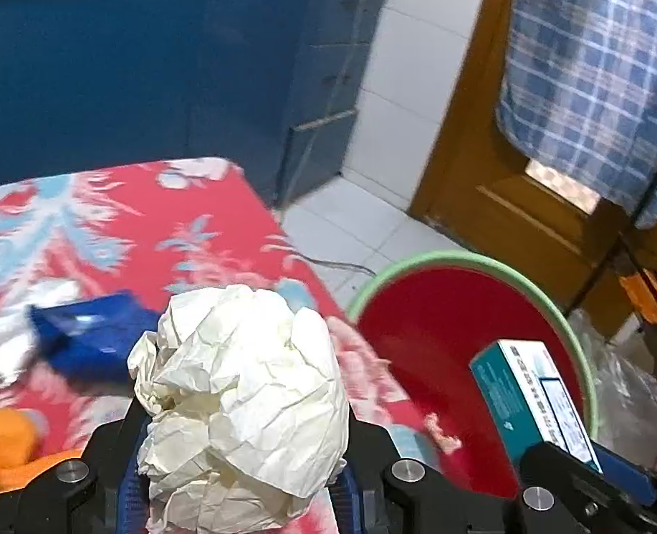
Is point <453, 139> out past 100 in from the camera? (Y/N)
N
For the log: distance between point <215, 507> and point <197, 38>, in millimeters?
roughly 783 mm
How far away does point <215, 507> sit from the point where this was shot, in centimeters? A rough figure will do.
roughly 8 cm
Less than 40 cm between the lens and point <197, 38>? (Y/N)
N
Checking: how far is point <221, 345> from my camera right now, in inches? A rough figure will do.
roughly 4 in
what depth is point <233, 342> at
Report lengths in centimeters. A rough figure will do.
roughly 9 cm
